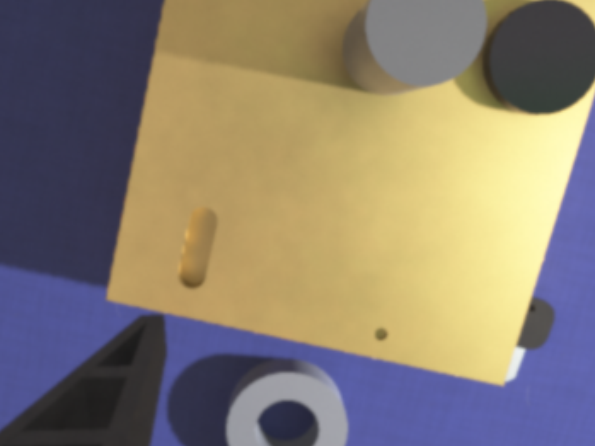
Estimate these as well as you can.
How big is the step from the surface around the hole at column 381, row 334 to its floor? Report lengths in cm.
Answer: 0.3 centimetres
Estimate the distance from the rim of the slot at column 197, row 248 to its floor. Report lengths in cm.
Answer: 0.9 centimetres
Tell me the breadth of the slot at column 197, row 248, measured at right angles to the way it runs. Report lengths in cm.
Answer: 1.2 centimetres
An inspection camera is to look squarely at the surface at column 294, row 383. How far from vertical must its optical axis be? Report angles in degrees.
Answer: 1°
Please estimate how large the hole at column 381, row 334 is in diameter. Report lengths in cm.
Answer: 0.6 centimetres
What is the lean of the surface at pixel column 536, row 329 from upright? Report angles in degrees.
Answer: 90°
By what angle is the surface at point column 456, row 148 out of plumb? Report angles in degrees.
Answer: 90°
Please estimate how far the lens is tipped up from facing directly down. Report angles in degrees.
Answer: 9°
